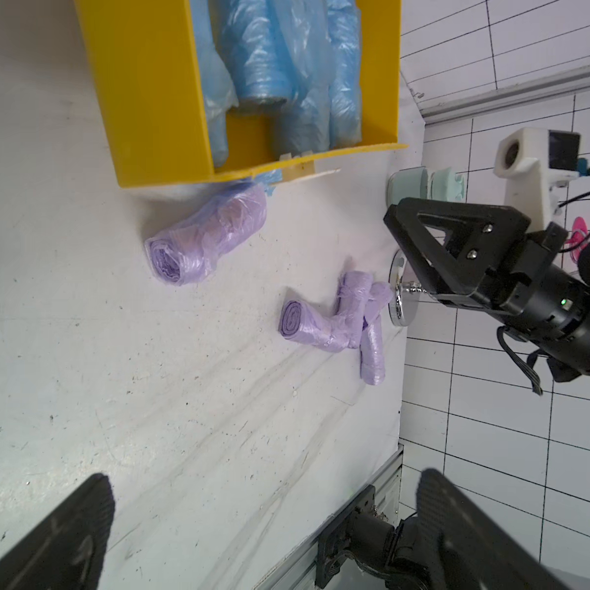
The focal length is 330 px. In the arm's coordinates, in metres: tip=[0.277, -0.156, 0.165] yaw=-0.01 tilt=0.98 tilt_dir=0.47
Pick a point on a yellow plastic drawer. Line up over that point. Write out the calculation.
Yellow plastic drawer: pixel (137, 33)
Going straight down, the gripper lands at: (43, 381)
Error right in the image ≈ -0.009 m, ignoring height (the point only appears right of the landing spot because of the viewpoint)
Error up in the image ≈ 0.126 m
Image right, in the arm's axes = (cos(yaw), sin(yaw)) = (cos(-0.01), sin(-0.01)) = (1.000, -0.010)
Image up, in the arm's axes = (-sin(yaw), cos(yaw)) = (0.010, 1.000)
Move = error right * image right + error up * image up = -0.009 * (1.000, -0.010) + 0.126 * (0.010, 1.000) = (-0.008, 0.126) m
Target = tip + move = (0.277, -0.156) + (-0.008, 0.126) = (0.269, -0.030) m
Length of the move = sqrt((-0.008)^2 + 0.126^2) = 0.126 m
Lined up to begin with (within 0.02 m)? 0.126 >= 0.02, so no
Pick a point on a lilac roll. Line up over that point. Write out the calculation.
Lilac roll: pixel (186, 249)
Going straight down, the gripper lands at: (43, 381)
Error right in the image ≈ 0.071 m
Error up in the image ≈ 0.070 m
Image right, in the arm's axes = (cos(yaw), sin(yaw)) = (cos(-0.01), sin(-0.01)) = (1.000, -0.010)
Image up, in the arm's axes = (-sin(yaw), cos(yaw)) = (0.010, 1.000)
Move = error right * image right + error up * image up = 0.071 * (1.000, -0.010) + 0.070 * (0.010, 1.000) = (0.072, 0.069) m
Target = tip + move = (0.277, -0.156) + (0.072, 0.069) = (0.349, -0.087) m
Length of the move = sqrt(0.072^2 + 0.069^2) = 0.100 m
Lined up to begin with (within 0.02 m)? 0.100 >= 0.02, so no
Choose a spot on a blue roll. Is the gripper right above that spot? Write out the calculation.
Blue roll: pixel (251, 47)
Going straight down, the gripper lands at: (43, 381)
Error right in the image ≈ 0.050 m
Error up in the image ≈ 0.151 m
Image right, in the arm's axes = (cos(yaw), sin(yaw)) = (cos(-0.01), sin(-0.01)) = (1.000, -0.010)
Image up, in the arm's axes = (-sin(yaw), cos(yaw)) = (0.010, 1.000)
Move = error right * image right + error up * image up = 0.050 * (1.000, -0.010) + 0.151 * (0.010, 1.000) = (0.052, 0.150) m
Target = tip + move = (0.277, -0.156) + (0.052, 0.150) = (0.329, -0.006) m
Length of the move = sqrt(0.052^2 + 0.150^2) = 0.159 m
Lined up (within 0.02 m)? 0.159 >= 0.02, so no
